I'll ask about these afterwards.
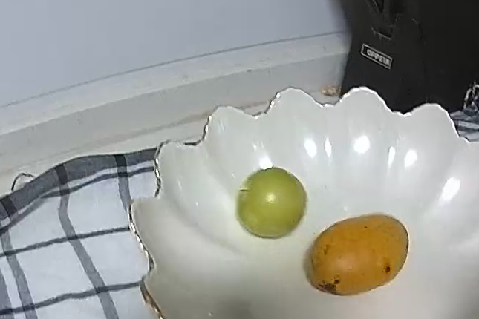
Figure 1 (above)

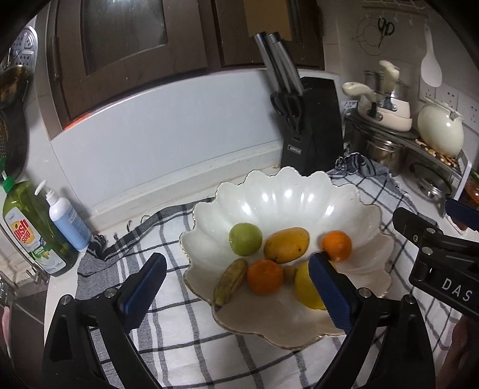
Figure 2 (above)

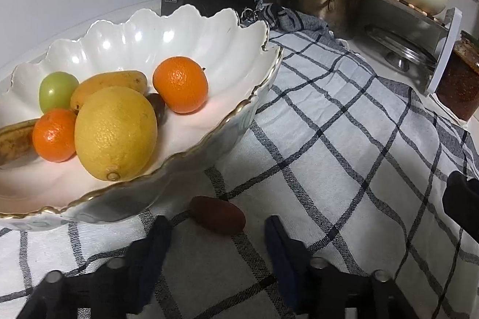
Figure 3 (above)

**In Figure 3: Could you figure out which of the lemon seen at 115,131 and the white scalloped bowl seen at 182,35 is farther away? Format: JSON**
{"value": "white scalloped bowl"}

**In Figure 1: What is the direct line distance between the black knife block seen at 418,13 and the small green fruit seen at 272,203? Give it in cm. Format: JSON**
{"value_cm": 24}

